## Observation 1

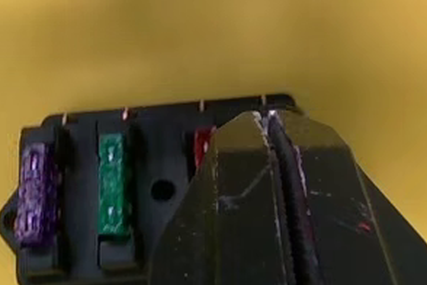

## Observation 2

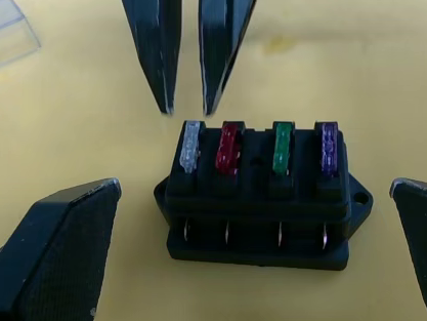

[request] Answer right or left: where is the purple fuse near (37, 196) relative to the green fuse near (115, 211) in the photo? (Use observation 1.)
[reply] Left.
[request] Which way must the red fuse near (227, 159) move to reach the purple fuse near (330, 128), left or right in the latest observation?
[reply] Right.
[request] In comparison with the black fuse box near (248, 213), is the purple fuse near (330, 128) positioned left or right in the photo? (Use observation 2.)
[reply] Right.
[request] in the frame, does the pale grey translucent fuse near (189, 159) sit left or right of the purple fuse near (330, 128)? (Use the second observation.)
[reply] Left.
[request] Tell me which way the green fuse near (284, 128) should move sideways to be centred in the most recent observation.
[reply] Left.
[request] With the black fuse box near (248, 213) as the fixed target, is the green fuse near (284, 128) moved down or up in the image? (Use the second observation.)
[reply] Down.
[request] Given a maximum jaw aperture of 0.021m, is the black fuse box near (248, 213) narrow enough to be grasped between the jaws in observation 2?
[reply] No.
